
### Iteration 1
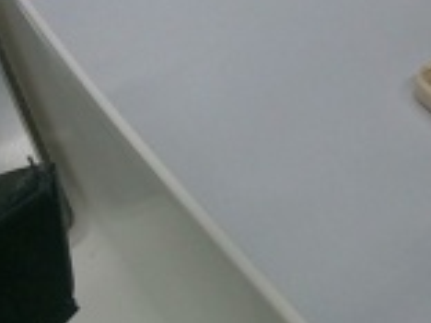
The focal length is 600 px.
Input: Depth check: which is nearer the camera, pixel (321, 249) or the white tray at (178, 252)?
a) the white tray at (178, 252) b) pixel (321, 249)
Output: a
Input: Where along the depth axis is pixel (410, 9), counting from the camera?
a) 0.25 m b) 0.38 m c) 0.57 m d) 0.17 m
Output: b
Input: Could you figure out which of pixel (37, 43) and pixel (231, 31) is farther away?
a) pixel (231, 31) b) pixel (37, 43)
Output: a
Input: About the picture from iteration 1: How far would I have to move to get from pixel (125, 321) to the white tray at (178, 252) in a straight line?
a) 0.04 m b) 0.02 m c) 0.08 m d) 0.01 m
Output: c

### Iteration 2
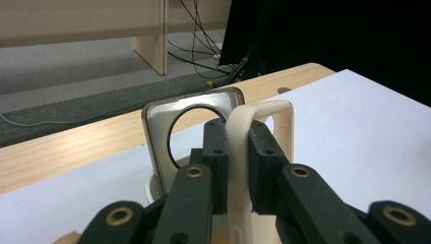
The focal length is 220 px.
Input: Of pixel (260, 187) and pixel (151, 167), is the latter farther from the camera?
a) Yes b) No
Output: a
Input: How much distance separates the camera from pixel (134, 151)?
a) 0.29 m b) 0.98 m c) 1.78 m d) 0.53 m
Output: a
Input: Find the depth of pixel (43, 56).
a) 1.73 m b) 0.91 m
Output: a
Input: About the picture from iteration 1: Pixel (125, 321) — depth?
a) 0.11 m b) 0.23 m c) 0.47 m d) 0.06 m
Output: b

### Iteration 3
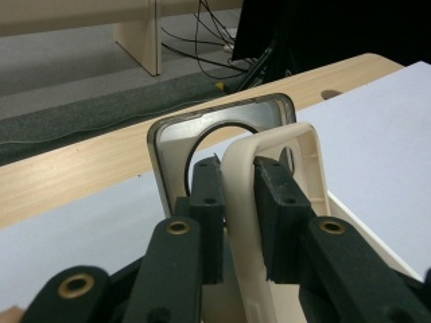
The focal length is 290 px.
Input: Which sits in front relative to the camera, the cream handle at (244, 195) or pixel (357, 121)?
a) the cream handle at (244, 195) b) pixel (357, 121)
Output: a
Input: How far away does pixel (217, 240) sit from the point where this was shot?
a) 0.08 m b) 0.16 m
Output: a

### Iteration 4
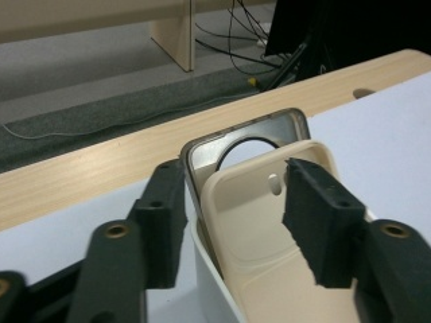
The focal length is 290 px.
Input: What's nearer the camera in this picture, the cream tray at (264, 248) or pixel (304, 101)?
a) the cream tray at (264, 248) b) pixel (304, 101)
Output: a
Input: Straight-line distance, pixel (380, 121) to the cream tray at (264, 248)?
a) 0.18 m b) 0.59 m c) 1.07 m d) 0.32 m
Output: d
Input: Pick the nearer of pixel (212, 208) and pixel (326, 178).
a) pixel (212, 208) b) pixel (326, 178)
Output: b

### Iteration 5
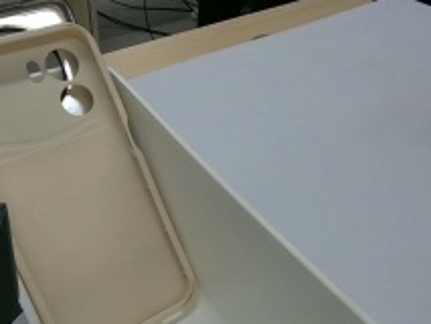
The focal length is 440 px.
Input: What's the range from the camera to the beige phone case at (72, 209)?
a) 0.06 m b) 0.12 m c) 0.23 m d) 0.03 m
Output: c
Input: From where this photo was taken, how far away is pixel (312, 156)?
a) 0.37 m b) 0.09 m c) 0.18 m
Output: a
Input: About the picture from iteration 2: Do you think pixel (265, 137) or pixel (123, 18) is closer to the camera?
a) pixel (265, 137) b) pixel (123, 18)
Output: a
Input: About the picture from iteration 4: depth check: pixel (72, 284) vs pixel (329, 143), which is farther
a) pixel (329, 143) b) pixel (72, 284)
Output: a
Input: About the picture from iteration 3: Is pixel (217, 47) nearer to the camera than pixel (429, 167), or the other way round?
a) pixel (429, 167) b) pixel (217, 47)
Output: a
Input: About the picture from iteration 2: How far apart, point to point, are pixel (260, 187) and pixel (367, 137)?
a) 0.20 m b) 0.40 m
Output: b
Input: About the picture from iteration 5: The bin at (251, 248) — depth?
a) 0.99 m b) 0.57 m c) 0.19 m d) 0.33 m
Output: c
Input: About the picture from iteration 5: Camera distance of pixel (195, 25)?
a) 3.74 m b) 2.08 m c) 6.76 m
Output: b
